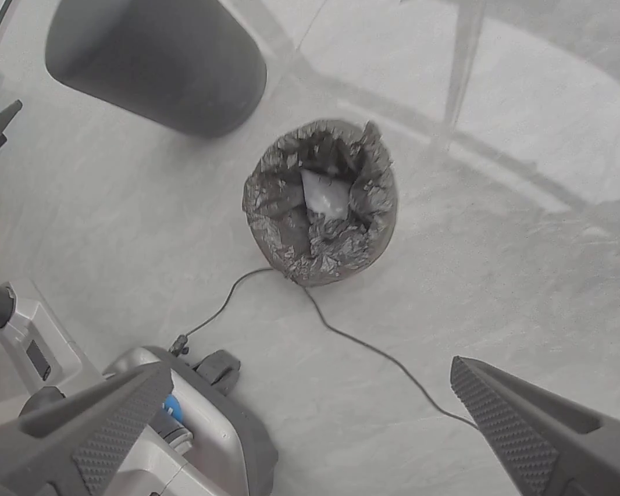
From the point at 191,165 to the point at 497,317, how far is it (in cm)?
87.6

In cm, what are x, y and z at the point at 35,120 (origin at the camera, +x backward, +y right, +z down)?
(-120.7, -156.4, -67.2)

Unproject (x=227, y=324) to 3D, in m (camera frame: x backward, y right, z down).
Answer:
(-0.786, -0.220, 0.209)

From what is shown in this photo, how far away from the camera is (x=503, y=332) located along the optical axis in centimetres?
57.1

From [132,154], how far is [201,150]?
31.6cm

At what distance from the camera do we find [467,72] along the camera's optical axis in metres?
0.564

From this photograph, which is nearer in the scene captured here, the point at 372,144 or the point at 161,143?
the point at 372,144

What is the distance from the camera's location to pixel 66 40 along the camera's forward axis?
356 mm

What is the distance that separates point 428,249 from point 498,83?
1.355 ft

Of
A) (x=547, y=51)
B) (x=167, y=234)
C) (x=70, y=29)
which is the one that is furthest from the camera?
(x=167, y=234)

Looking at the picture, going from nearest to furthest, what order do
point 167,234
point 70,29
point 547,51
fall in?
point 70,29
point 547,51
point 167,234

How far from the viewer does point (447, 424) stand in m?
0.611

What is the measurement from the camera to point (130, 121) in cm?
90.5

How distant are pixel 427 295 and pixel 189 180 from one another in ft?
2.293

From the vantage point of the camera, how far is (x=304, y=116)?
698mm

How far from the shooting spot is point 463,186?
588 millimetres

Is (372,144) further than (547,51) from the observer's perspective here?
No

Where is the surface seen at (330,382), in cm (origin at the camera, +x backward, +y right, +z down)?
(-69.9, 4.8, 32.5)

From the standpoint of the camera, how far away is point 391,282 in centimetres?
64.8

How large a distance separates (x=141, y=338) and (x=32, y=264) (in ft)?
2.972

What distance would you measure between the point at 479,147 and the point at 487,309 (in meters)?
0.345

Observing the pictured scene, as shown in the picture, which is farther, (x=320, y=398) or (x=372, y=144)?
(x=320, y=398)

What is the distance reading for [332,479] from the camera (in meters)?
0.705
